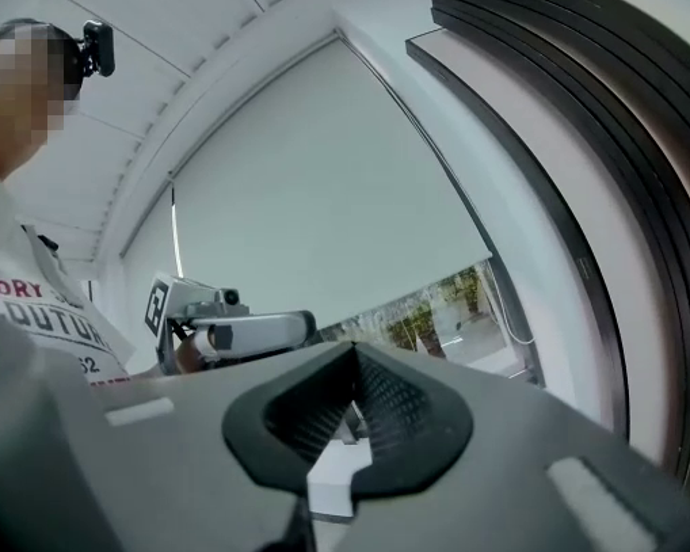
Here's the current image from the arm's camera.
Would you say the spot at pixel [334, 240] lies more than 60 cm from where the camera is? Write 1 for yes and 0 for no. 1
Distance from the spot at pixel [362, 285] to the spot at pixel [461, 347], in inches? 24.4 in.
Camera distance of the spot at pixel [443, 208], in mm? 720 mm.
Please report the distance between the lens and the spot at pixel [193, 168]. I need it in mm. 1320 mm.
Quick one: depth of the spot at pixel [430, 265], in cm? 76.2 cm.
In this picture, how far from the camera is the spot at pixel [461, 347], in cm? 94.9 cm.
